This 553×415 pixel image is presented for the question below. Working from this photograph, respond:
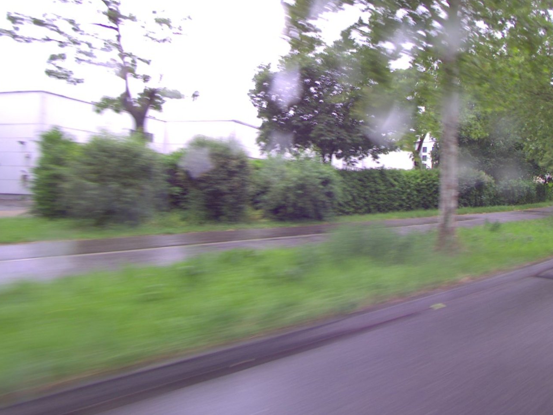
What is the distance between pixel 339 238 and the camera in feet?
28.2

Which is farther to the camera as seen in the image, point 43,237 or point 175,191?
point 175,191

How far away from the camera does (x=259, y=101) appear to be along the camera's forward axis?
22750 millimetres

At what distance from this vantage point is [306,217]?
16010 mm

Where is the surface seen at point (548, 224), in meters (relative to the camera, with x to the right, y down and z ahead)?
(10.65, 0.66, 15.92)

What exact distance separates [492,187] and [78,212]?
30948 millimetres

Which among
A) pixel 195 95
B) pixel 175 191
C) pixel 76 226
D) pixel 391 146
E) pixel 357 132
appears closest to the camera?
pixel 76 226

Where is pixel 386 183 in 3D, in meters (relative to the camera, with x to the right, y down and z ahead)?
(6.01, -1.29, 22.96)

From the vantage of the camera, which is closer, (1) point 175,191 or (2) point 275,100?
(1) point 175,191

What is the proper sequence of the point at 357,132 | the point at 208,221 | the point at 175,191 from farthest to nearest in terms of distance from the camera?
1. the point at 357,132
2. the point at 175,191
3. the point at 208,221

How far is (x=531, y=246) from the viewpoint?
9832 mm

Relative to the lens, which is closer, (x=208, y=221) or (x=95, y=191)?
(x=95, y=191)

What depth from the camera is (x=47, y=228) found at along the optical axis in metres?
11.8

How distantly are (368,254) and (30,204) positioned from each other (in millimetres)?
10868

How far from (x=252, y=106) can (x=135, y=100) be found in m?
7.46

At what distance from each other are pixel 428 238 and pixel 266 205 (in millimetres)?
7174

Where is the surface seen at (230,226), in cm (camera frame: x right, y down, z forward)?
(-135, 55, 1324)

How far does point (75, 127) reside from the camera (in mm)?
26624

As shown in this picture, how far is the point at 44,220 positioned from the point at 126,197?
330 centimetres

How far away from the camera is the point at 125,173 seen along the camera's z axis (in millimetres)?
12146

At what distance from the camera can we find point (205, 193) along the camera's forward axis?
45.1ft

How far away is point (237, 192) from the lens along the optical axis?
45.8 ft

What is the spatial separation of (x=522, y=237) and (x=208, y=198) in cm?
932
